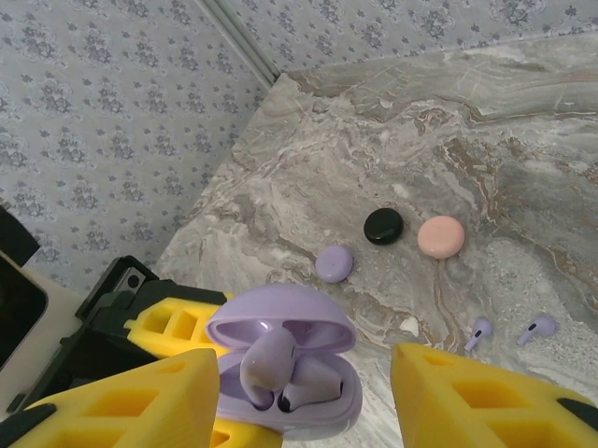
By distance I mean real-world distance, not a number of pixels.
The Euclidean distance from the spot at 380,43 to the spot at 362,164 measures 256 millimeters.
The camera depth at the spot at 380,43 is 639 millimeters.
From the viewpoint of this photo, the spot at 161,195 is 770 millimeters away.
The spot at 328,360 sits 109 millimeters from the camera.
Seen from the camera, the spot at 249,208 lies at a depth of 641 millimeters.
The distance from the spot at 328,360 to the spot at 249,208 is 545 millimeters.
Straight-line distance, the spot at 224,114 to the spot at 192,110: 79 millimeters.
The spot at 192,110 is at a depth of 781 millimeters.
